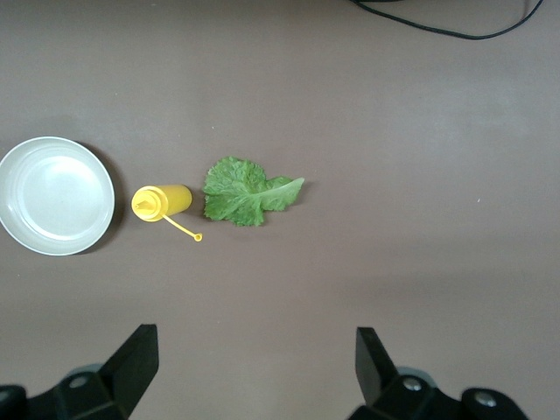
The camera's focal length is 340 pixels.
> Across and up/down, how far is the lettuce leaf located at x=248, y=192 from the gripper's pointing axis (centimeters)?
4.1 cm left; 4.5 cm up
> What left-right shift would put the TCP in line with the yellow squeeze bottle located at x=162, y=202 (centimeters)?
14.4 cm left
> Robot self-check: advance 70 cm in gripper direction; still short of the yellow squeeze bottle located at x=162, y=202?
no
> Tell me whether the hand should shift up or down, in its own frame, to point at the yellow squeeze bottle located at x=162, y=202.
up
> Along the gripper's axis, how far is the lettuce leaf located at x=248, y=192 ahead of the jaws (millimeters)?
408 mm
